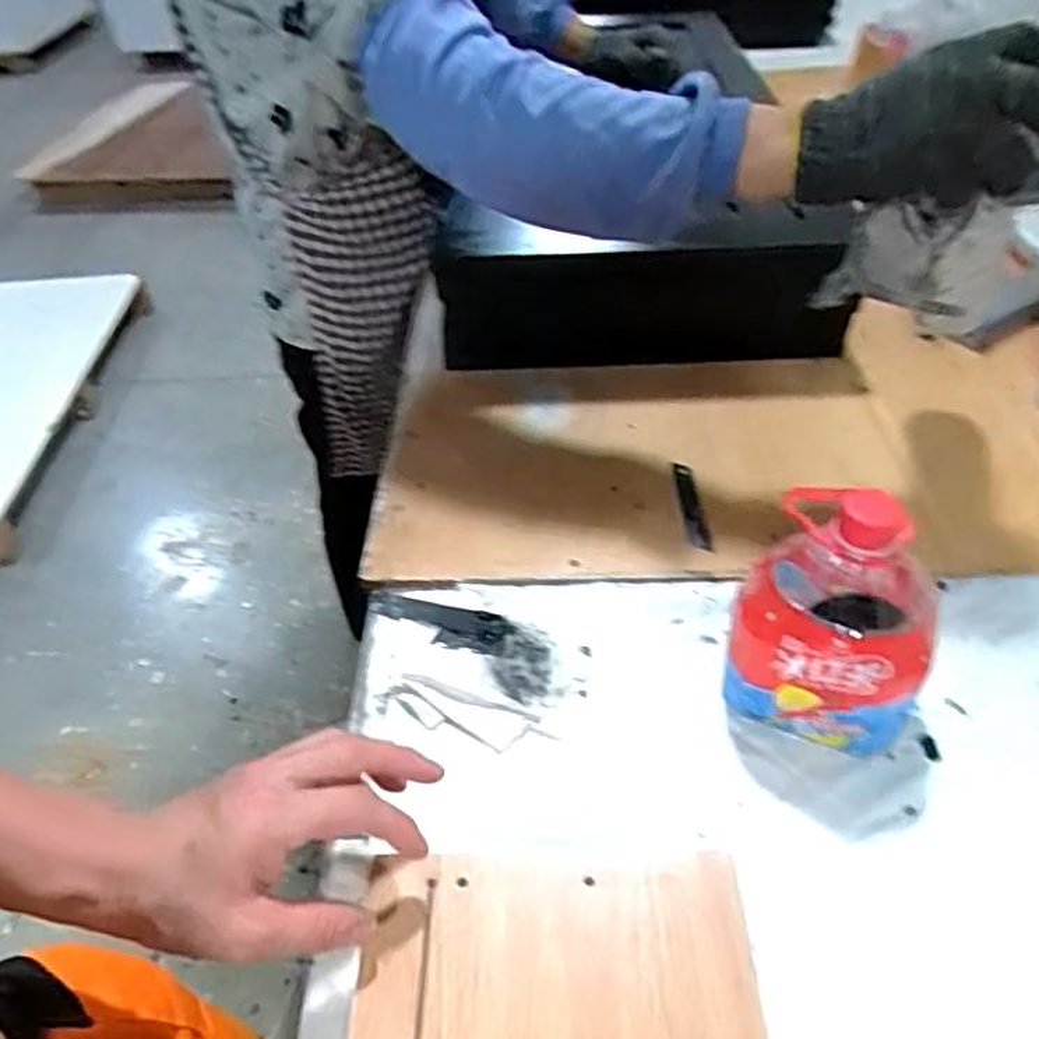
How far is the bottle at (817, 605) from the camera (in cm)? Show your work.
Edges: (837, 488), (837, 750)
Real size ≈ 15.0 cm
Size in the image = 750 - 488 = 262 px
Focal length ≈ 800 px
Depth = focal length · real size / size in the image = 800 · 15.0 / 262 = 45.8 cm
